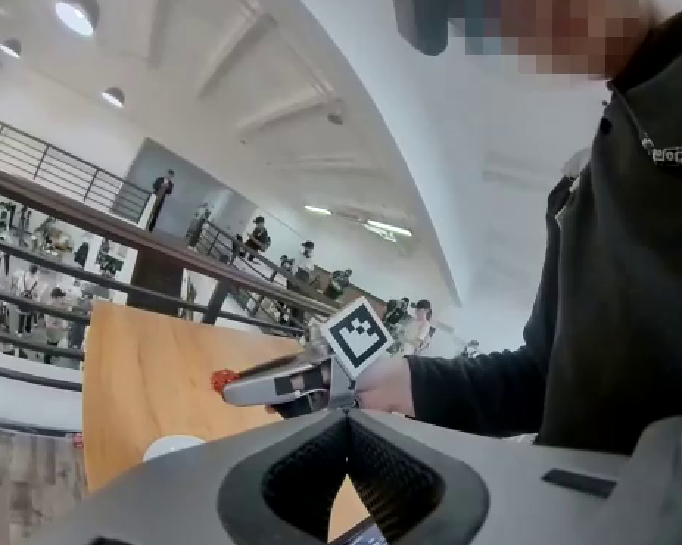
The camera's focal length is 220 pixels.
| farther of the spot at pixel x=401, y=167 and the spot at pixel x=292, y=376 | the spot at pixel x=401, y=167 |
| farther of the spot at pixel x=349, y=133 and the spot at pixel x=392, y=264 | the spot at pixel x=392, y=264 |
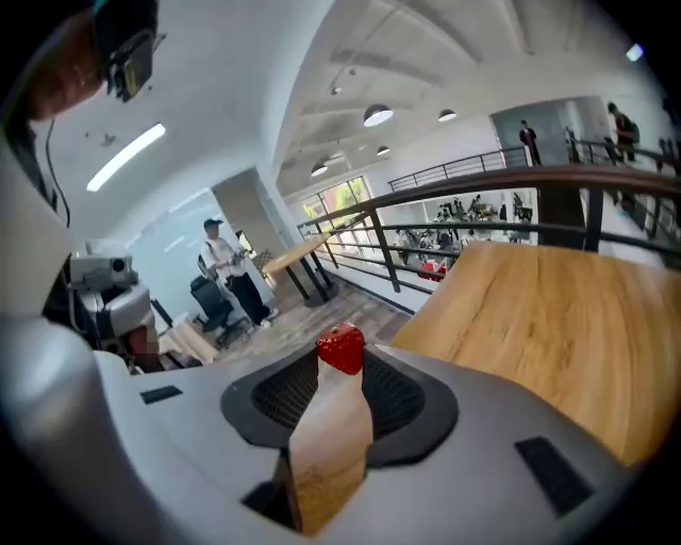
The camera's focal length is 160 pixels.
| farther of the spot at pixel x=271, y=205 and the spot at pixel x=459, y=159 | the spot at pixel x=459, y=159 |
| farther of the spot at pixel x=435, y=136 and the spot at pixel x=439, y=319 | the spot at pixel x=435, y=136 |
